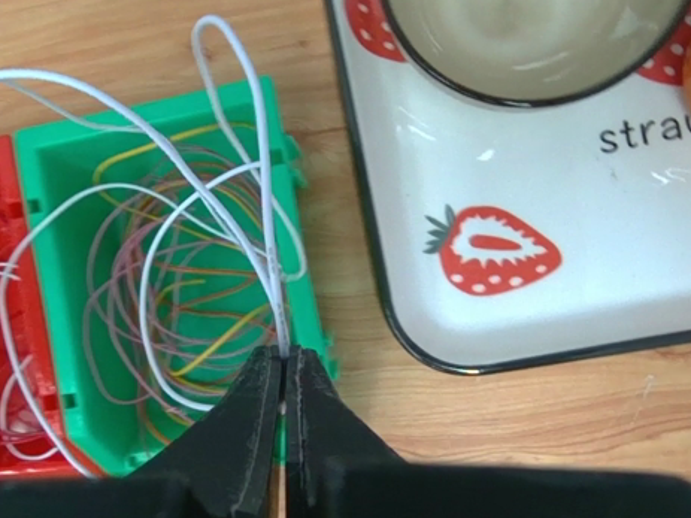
What distance is there between pixel [309, 79] and the beige cup at [535, 6]? Reply in plain English. Answer: Around 4.6 inches.
Distance, pixel [405, 394] to the white strawberry tray at [609, 230]? Reply in plain English. Answer: My estimate is 5.3 inches.
How far back from the lens is pixel [178, 60]? Reply in plain English. Answer: The depth is 14.0 inches.
Distance of the white strawberry tray at [609, 230] from the lens? Reply in plain English. Answer: It's 13.4 inches away.
